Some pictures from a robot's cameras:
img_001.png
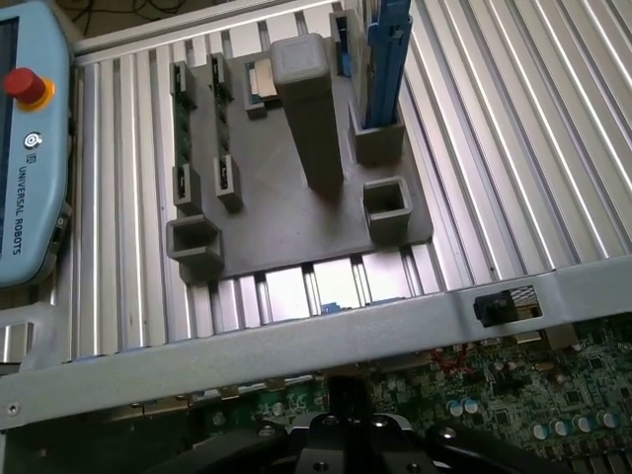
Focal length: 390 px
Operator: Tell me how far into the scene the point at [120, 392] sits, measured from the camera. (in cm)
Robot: 12.6 cm
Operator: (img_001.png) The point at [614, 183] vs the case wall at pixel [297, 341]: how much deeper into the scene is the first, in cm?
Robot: 18.3 cm
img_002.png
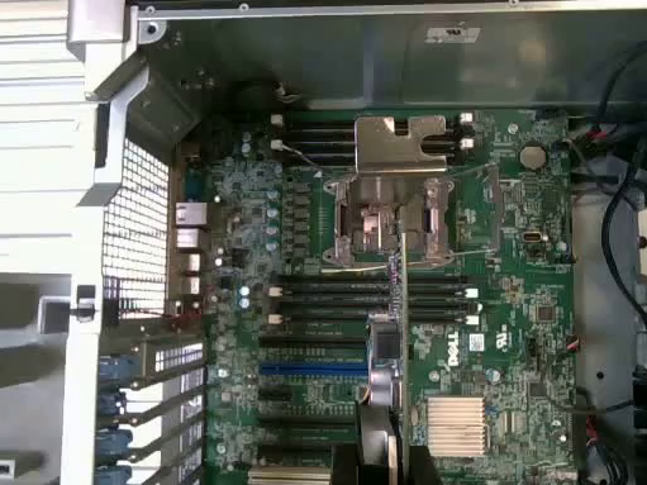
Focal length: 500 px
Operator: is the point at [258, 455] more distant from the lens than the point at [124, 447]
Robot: Yes
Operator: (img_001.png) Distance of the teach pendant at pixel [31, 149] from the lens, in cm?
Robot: 33.8 cm
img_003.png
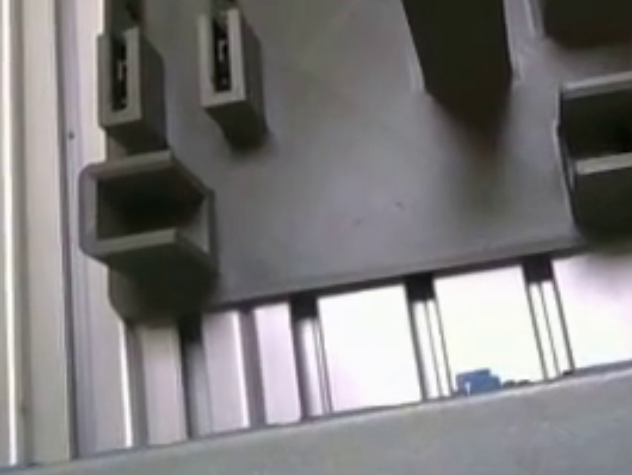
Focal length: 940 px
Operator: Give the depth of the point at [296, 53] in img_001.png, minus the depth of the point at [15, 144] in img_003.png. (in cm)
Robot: -17.0 cm
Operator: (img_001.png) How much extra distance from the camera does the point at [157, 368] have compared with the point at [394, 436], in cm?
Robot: 2.2 cm
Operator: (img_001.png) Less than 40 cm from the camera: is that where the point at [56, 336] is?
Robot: Yes
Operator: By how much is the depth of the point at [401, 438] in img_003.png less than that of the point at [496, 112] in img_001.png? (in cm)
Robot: 21.7 cm
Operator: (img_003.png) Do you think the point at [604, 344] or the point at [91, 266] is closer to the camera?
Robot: The point at [604, 344]
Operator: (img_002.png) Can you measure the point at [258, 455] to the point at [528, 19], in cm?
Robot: 34.2 cm
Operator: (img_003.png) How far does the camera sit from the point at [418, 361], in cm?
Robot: 30.3 cm
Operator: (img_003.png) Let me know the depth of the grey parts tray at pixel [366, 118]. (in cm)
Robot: 32.9 cm
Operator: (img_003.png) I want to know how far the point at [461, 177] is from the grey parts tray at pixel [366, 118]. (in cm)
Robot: 4.1 cm
